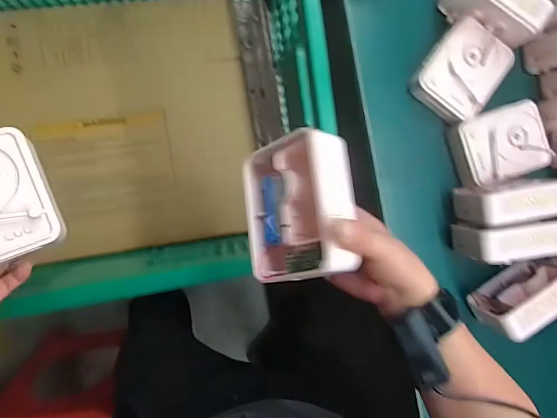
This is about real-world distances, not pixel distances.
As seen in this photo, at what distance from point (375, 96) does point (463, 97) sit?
0.17 metres

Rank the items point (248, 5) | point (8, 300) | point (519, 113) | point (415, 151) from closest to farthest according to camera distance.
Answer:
point (8, 300) < point (519, 113) < point (415, 151) < point (248, 5)

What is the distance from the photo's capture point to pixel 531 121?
608 mm

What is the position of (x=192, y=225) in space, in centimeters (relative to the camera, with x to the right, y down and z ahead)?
(-14.9, 2.8, 73.7)

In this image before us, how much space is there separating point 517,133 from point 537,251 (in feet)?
0.56

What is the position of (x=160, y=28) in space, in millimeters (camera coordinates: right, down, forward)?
(-204, -313, 737)

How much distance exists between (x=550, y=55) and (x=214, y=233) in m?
0.58

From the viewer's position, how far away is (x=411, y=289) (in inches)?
15.34

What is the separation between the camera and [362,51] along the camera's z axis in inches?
28.53

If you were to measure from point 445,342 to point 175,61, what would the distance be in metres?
0.62

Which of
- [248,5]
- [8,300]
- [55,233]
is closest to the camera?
[55,233]

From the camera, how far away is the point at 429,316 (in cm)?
38.1

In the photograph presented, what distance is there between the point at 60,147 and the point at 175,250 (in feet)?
0.79

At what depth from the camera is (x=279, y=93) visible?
0.78m

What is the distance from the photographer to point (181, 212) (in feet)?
2.40

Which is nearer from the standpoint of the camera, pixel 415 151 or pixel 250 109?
pixel 415 151

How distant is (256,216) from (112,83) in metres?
0.48

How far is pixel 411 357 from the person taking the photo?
356 mm

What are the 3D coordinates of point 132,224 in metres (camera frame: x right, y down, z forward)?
(-0.241, 0.026, 0.708)

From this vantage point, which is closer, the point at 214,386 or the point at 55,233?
the point at 55,233

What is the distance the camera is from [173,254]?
71.2cm

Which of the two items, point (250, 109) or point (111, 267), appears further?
point (250, 109)

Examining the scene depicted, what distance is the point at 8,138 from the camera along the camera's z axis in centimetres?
43.4
